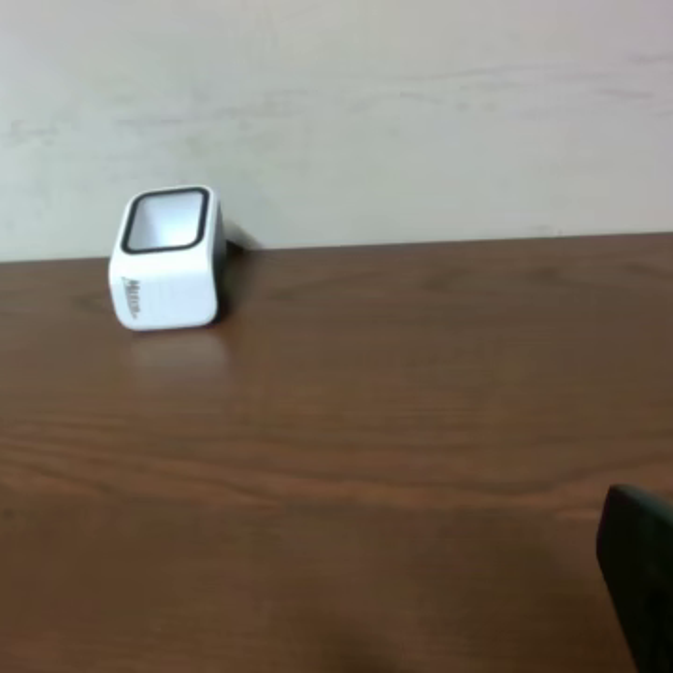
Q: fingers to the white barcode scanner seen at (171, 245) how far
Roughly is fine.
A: About 43 centimeters straight-line.
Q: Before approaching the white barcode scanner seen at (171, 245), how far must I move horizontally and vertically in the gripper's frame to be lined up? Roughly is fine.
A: The gripper should go 9 centimeters to the left and 7 centimeters down.
